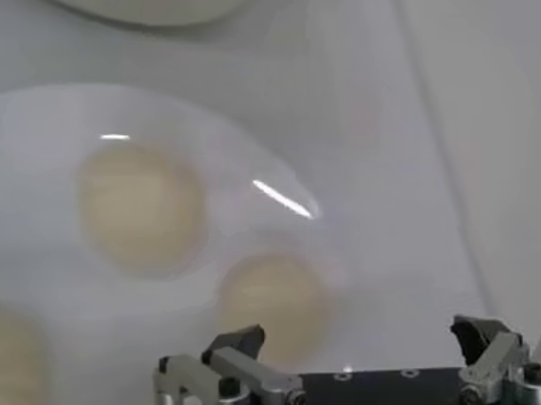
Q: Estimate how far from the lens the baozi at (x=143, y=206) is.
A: About 12.6in.
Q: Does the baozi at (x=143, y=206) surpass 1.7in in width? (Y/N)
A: Y.
